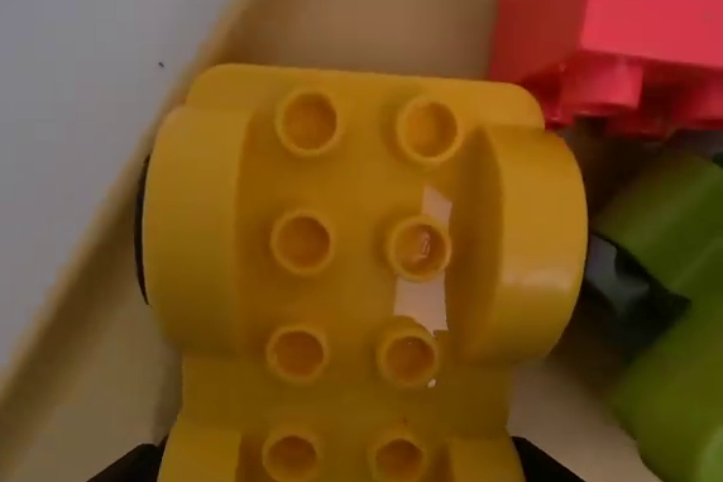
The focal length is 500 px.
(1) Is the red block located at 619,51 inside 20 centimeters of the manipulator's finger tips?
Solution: Yes.
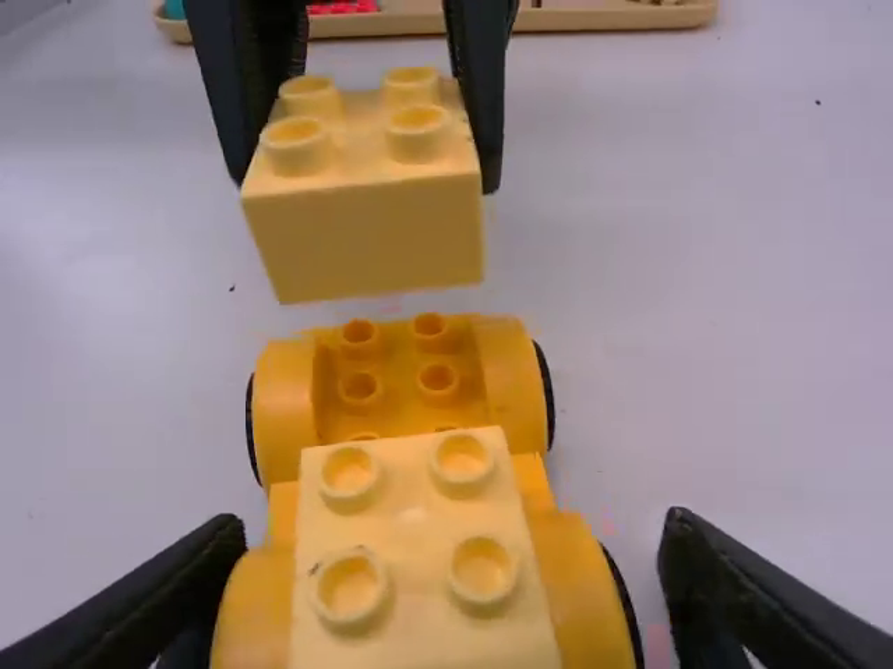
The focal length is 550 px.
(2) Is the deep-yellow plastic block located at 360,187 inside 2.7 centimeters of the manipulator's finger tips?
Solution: No.
